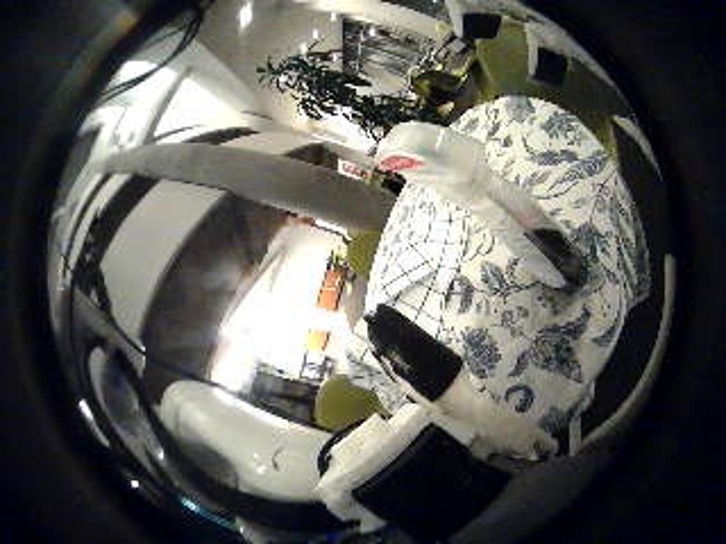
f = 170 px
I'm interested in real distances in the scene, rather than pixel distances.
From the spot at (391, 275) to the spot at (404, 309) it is 8.2cm.
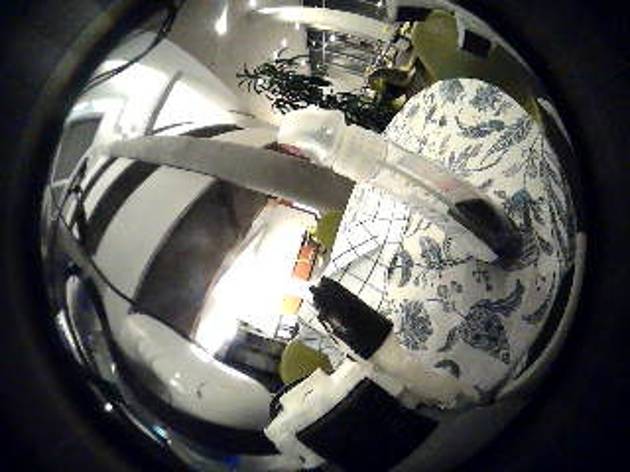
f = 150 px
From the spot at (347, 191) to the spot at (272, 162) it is 116.2cm.
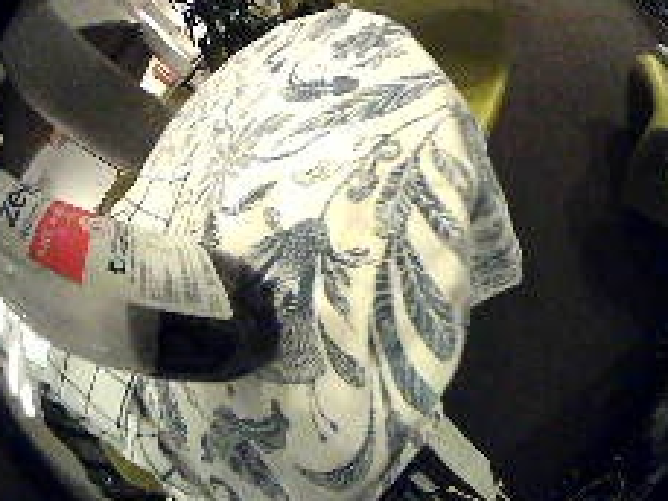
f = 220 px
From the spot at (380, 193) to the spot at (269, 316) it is 8.3cm.
